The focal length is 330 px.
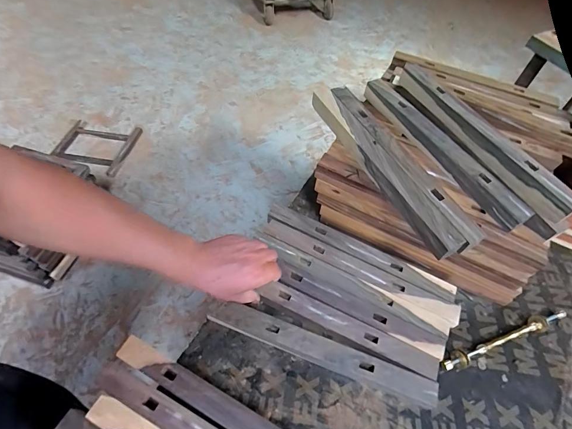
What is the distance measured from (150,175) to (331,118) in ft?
4.131

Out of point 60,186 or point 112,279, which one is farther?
point 112,279

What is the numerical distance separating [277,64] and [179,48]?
67.0 centimetres

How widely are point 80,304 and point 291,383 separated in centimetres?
107.1

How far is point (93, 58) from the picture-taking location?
198.3 centimetres

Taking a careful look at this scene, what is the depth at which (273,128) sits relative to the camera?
1.840 meters

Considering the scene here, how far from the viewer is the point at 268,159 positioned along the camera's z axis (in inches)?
66.78

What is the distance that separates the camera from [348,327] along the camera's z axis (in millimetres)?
488

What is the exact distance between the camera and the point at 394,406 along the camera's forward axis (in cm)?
46.2

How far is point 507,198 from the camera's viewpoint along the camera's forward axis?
17.52 inches

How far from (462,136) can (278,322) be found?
39.6 centimetres

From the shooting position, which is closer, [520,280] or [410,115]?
[520,280]

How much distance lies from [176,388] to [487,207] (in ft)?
1.569

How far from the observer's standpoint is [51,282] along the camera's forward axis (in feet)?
4.119

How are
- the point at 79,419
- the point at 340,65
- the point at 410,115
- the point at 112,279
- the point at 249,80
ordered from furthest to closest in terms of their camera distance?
the point at 340,65 → the point at 249,80 → the point at 112,279 → the point at 410,115 → the point at 79,419

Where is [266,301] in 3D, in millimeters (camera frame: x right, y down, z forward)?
(-28, 130, 511)

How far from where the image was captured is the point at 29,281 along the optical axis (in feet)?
4.016

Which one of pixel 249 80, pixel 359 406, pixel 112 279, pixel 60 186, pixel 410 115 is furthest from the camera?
pixel 249 80

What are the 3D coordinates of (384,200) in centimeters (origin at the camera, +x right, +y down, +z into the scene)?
(14.5, -2.2, 48.5)

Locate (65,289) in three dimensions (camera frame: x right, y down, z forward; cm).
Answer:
(-81.0, 27.1, 125.7)

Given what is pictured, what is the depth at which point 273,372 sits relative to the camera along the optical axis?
47.5 cm

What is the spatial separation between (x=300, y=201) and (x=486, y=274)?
0.328m
